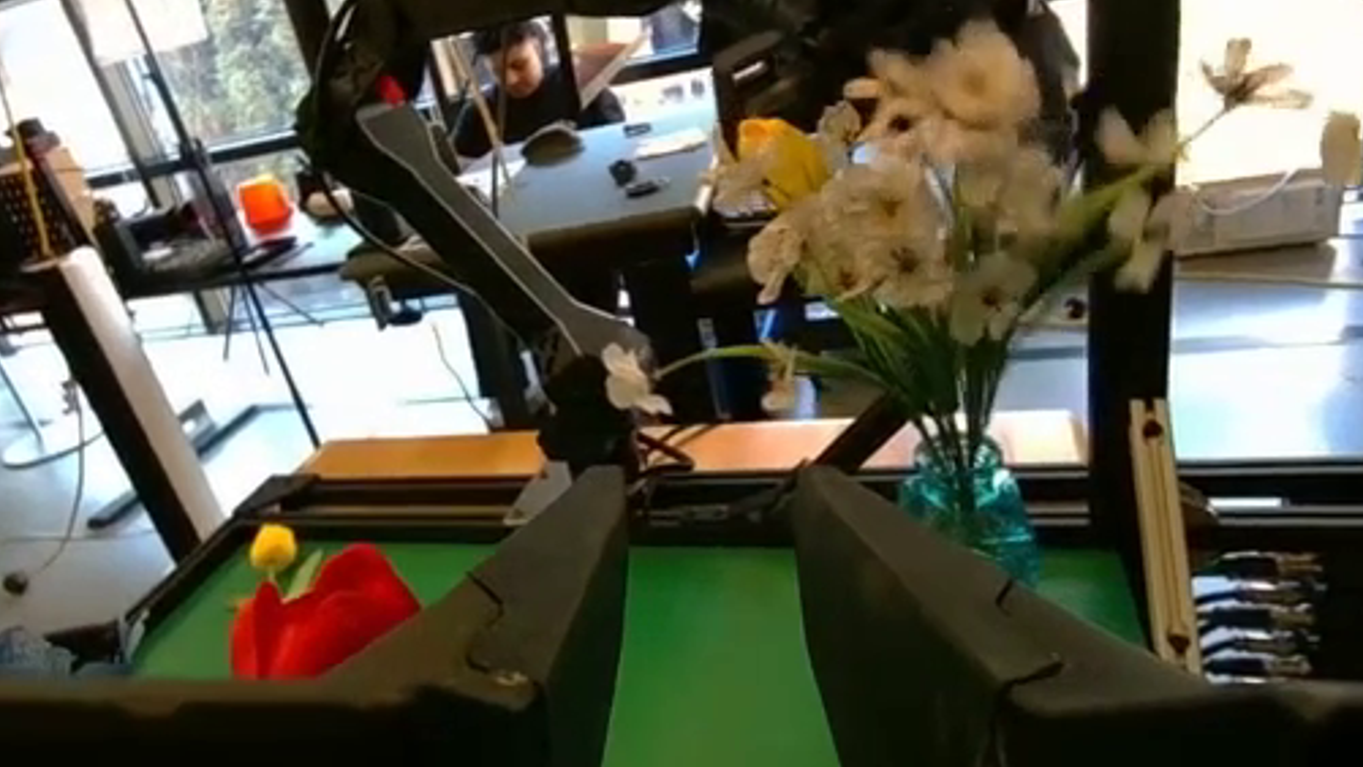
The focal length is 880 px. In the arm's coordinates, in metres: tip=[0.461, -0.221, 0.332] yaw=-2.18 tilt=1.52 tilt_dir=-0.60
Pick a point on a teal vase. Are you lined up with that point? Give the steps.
Teal vase: pixel (969, 490)
Where the gripper would land, going straight down: below the picture
Error right in the picture ≈ 0.134 m
Error up in the picture ≈ 0.327 m
Picture right, in the arm's axes = (cos(yaw), sin(yaw)) = (cos(-2.18), sin(-2.18)) = (-0.572, -0.820)
Picture up, in the arm's axes = (-sin(yaw), cos(yaw)) = (0.820, -0.572)
Move = error right · picture right + error up · picture up = 0.134 · (-0.572, -0.820) + 0.327 · (0.820, -0.572) = (0.191, -0.297) m
New position = tip + move = (0.461, -0.221) + (0.191, -0.297) = (0.652, -0.518) m
Distance to move = √(0.191² + (-0.297)²) = 0.353 m
Lined up (within 0.02 m)? 0.353 ≥ 0.02, so no
